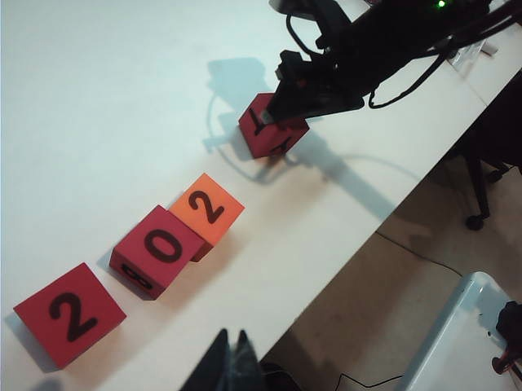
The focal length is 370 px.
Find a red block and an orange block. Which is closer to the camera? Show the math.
Red block: at (68, 315), depth ~ 25.0 cm
Orange block: at (205, 207), depth ~ 32.1 cm
Compare the depths: 25.0 < 32.1
Closer to the camera: red block
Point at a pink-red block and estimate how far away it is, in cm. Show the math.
Position in the image: (151, 256)
Opposite edges: (130, 280), (181, 221)
Apparent size = sqrt((181 - 130)**2 + (280 - 221)**2) = 78 px
Physical size ~ 6.4 cm
Distance = focal length * physical size / apparent size = 370 * 6.4 / 78 = 30.4 cm
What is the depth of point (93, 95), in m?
0.379
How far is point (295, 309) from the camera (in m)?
0.377
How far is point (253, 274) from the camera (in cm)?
37.4
